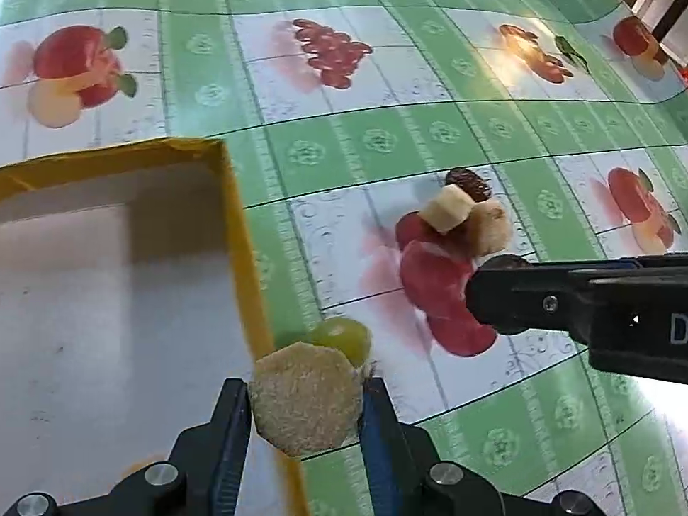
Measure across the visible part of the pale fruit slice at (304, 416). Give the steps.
Actual span ≈ 3.2 cm
Opposite edges: (302, 459), (309, 343)
Span in the image = √((309 - 302)² + (459 - 343)²) = 116 px
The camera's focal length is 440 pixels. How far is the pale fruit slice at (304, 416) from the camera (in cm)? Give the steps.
Distance = focal length × actual span / span in the image = 440 × 3.2 / 116 = 12.1 cm
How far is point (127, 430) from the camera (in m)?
0.18
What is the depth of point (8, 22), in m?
0.24
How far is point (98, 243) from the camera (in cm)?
21.3
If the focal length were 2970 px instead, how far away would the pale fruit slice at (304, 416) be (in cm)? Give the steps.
Distance = focal length × actual span / span in the image = 2970 × 3.2 / 116 = 81.9 cm
